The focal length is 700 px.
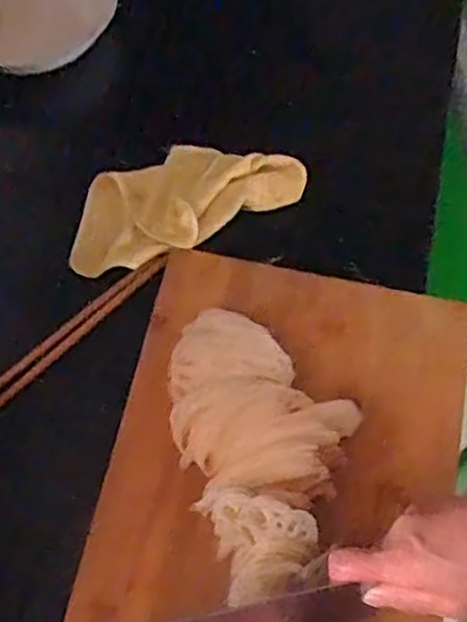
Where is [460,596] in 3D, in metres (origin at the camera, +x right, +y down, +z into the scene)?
(0.124, 0.155, 0.371)

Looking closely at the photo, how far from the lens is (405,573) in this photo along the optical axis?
1.232 feet

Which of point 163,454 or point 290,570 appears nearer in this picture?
point 290,570

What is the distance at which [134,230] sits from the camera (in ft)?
2.074

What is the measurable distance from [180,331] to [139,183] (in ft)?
0.515

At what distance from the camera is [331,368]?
1.914 ft

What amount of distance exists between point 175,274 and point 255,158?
135mm

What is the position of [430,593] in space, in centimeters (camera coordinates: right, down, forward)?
(11.0, 15.6, 37.7)

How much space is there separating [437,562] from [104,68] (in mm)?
584

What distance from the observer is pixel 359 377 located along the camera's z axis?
1.907 ft

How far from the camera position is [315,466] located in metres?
0.495

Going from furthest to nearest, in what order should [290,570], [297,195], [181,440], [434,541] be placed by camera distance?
[297,195] > [181,440] > [290,570] > [434,541]

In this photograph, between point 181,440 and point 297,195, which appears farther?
point 297,195

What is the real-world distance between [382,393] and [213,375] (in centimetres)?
14.0

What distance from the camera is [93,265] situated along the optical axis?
621 mm

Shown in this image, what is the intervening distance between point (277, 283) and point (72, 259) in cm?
17.7

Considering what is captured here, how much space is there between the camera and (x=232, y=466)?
498 millimetres

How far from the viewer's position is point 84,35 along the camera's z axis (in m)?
0.732

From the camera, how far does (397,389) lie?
57.5cm

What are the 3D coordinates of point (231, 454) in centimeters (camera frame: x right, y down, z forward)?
(-0.1, 10.4, 50.2)

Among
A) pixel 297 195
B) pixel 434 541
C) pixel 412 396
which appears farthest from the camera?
pixel 297 195

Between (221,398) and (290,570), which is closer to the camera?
(290,570)

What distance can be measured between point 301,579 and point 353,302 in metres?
0.253
